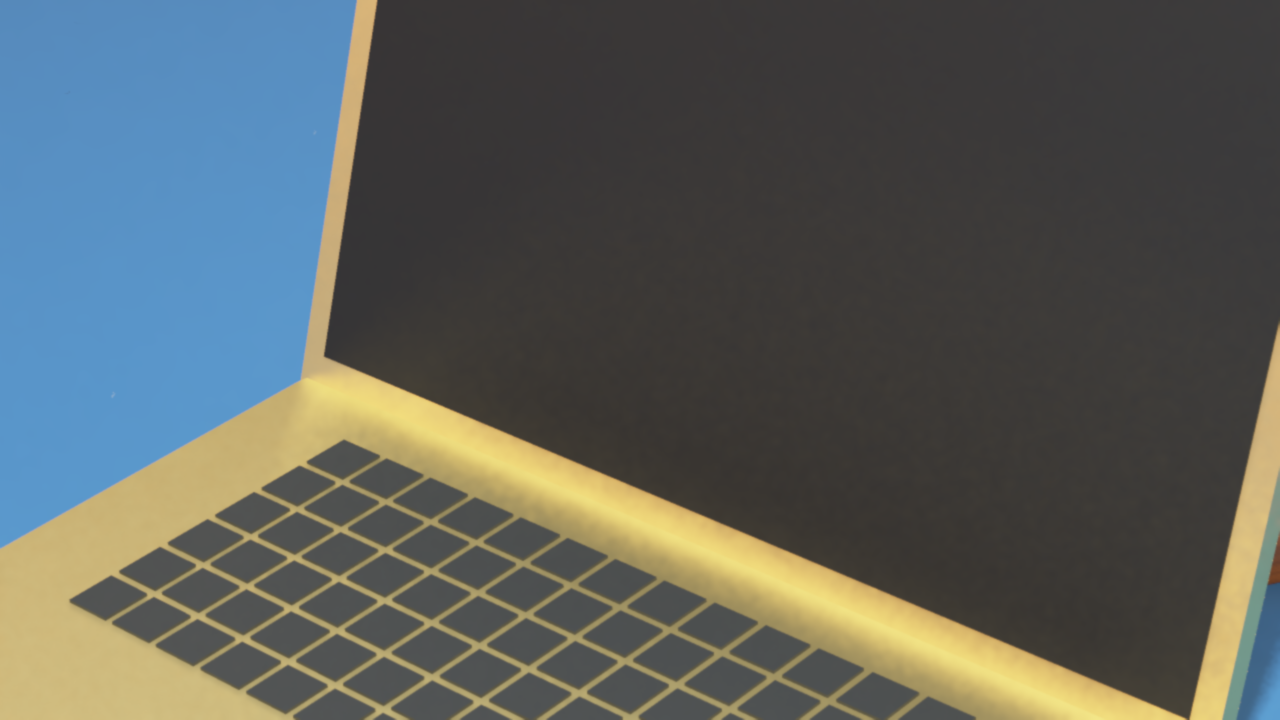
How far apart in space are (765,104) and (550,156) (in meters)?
0.083

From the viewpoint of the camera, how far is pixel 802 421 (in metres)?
0.946

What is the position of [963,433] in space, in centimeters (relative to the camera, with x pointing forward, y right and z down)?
(91.1, 8.8, 2.0)

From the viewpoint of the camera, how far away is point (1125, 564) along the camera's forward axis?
2.891 feet

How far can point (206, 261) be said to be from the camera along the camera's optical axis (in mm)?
1177

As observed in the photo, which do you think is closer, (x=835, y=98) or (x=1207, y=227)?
(x=1207, y=227)

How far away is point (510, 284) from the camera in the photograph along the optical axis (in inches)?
39.93

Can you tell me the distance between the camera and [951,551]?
91.7cm

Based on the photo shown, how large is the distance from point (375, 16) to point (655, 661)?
0.240 meters

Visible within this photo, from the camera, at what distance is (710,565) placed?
3.170ft

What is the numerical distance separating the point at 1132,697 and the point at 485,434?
0.238 m

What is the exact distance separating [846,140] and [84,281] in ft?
1.151

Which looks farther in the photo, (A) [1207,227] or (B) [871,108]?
(B) [871,108]

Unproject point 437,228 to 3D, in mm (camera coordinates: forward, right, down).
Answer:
(1032, -63, -41)

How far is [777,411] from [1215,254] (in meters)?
0.151

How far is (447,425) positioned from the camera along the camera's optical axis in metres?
1.037

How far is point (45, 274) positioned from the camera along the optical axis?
1.175m

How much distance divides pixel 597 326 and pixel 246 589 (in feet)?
0.425

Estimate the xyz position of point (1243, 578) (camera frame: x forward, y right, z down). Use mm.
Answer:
(859, 155, 56)

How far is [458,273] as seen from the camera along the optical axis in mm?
1028

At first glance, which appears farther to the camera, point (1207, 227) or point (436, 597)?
point (436, 597)
